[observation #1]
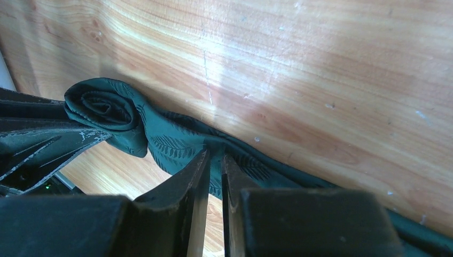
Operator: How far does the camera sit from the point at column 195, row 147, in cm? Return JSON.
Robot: {"answer_cm": 15.1}
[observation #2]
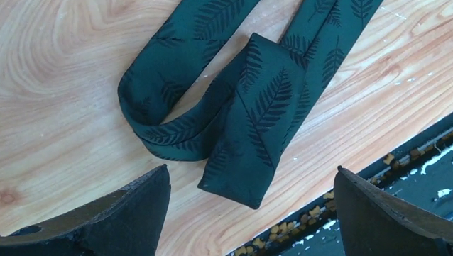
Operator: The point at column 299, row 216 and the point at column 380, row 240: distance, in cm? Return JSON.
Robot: {"answer_cm": 14.2}
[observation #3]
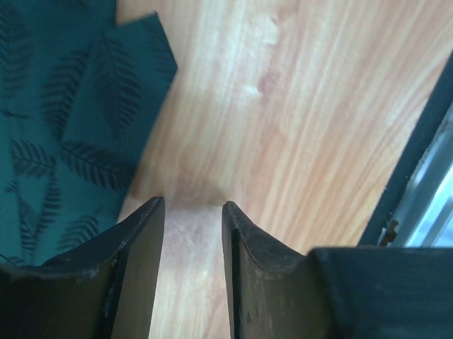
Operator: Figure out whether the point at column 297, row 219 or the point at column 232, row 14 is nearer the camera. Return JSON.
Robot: {"answer": "point at column 232, row 14"}
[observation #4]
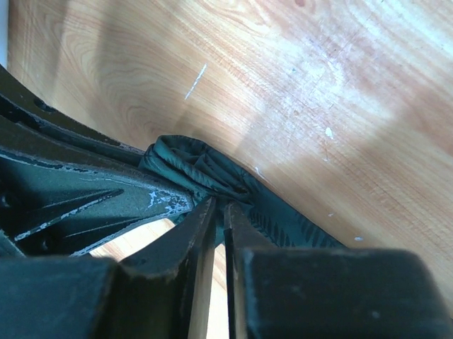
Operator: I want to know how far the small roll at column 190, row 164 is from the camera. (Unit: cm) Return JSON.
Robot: {"answer_cm": 15.1}
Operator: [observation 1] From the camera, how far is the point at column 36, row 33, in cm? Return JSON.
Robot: {"answer_cm": 22.3}
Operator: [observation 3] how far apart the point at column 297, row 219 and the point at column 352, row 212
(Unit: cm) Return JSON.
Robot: {"answer_cm": 3.2}
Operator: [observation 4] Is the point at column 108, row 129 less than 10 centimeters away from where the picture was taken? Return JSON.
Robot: {"answer": false}
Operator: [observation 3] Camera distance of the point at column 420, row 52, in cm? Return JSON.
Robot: {"answer_cm": 14.8}
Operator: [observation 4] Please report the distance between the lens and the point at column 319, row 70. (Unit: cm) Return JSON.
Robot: {"answer_cm": 11.7}
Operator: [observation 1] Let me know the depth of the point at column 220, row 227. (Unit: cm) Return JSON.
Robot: {"answer_cm": 19.6}
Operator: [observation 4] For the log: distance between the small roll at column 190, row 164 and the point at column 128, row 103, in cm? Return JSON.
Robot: {"answer_cm": 6.8}
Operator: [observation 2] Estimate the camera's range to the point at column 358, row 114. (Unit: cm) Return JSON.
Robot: {"answer_cm": 21.2}
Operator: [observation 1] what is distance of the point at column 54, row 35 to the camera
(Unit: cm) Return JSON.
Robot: {"answer_cm": 20.6}
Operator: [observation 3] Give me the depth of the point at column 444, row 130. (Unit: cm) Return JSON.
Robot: {"answer_cm": 16.7}
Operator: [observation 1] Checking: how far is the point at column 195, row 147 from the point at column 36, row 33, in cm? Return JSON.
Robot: {"answer_cm": 20.8}
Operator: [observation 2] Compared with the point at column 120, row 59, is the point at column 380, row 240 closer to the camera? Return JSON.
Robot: {"answer": true}
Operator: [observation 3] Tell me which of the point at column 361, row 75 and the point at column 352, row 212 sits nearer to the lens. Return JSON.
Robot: {"answer": "point at column 361, row 75"}
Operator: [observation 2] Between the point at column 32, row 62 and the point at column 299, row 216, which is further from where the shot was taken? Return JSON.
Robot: {"answer": "point at column 299, row 216"}
